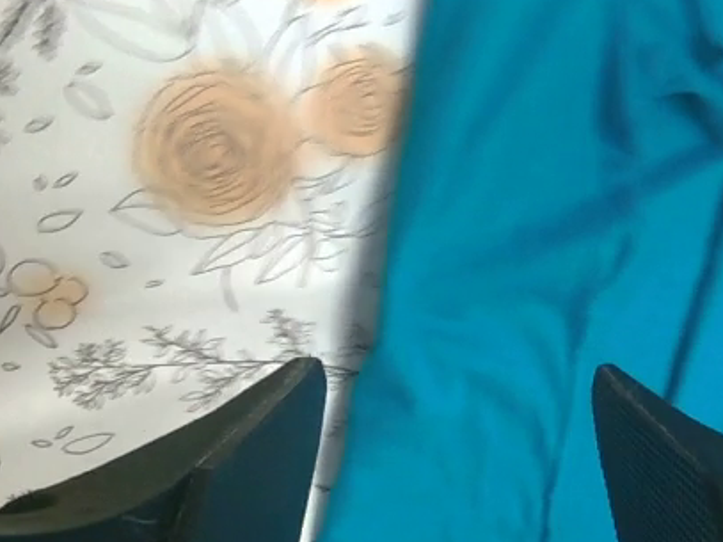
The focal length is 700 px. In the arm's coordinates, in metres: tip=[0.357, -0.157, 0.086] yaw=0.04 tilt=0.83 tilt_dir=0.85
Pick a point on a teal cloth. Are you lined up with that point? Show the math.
Teal cloth: at (652, 36)
Where the gripper would land if lowered straight down: (314, 297)
Offset right in the image: about 0.126 m
Offset up in the image: about 0.074 m
Image right, in the arm's axes = (cos(yaw), sin(yaw)) = (cos(0.04), sin(0.04)) = (0.999, 0.040)
Image up, in the arm's axes = (-sin(yaw), cos(yaw)) = (-0.040, 0.999)
Move = offset right * image right + offset up * image up = 0.126 * (0.999, 0.040) + 0.074 * (-0.040, 0.999) = (0.123, 0.079) m
Target = tip + move = (0.357, -0.157) + (0.123, 0.079) = (0.480, -0.078) m
Length of the move = sqrt(0.123^2 + 0.079^2) = 0.146 m
Lined up (within 0.02 m)? 0.146 >= 0.02, so no
